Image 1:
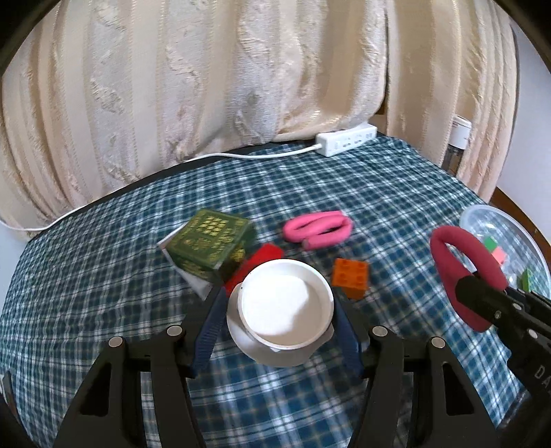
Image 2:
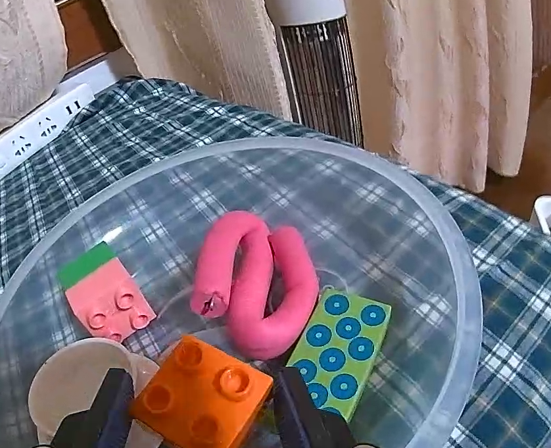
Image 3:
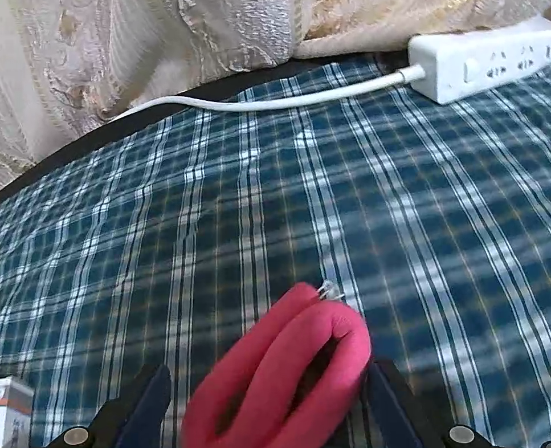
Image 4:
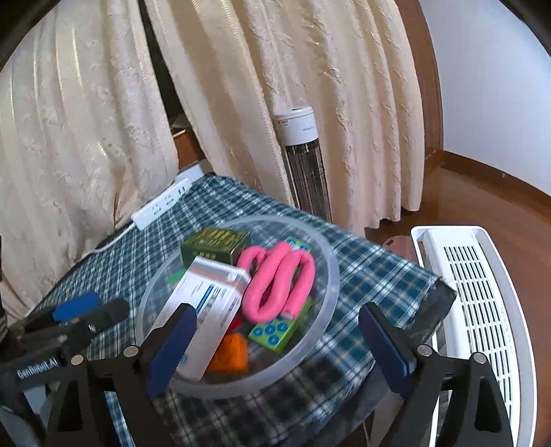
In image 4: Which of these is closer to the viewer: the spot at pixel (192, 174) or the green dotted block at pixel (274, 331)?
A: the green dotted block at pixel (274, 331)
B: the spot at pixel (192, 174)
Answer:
A
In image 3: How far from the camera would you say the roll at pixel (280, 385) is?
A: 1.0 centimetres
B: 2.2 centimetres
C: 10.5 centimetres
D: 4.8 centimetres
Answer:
C
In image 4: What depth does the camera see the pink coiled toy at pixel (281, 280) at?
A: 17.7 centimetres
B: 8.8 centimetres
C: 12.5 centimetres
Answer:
A
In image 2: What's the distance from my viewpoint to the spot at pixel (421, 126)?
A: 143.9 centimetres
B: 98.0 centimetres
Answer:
B
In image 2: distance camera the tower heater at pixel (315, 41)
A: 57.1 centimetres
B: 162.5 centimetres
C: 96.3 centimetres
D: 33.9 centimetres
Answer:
A
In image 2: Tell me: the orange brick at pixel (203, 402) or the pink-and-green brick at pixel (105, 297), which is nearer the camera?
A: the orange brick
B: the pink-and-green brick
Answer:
A
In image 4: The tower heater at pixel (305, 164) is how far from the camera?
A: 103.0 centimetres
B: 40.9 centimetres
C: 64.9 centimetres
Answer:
C
